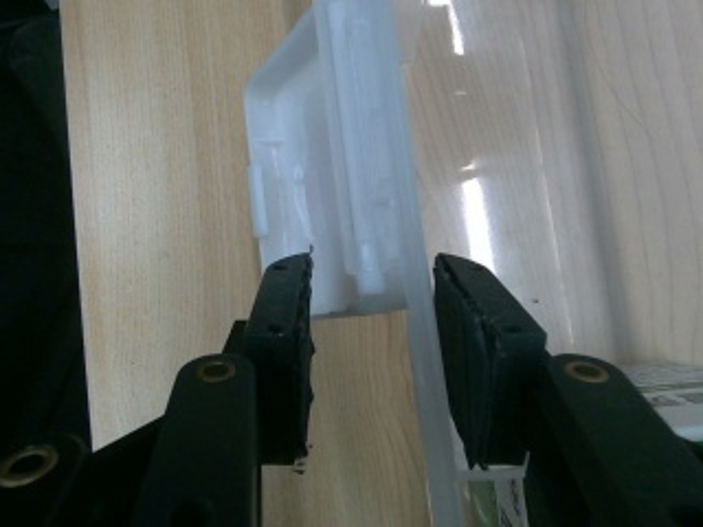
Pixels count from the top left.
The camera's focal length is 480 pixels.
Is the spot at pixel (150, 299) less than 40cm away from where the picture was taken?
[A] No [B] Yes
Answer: B
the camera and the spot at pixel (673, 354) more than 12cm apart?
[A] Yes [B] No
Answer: A
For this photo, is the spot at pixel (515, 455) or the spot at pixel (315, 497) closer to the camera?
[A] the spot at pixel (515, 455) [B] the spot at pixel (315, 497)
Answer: A
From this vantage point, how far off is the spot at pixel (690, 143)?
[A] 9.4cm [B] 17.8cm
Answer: B
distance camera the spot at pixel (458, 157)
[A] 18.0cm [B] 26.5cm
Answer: A
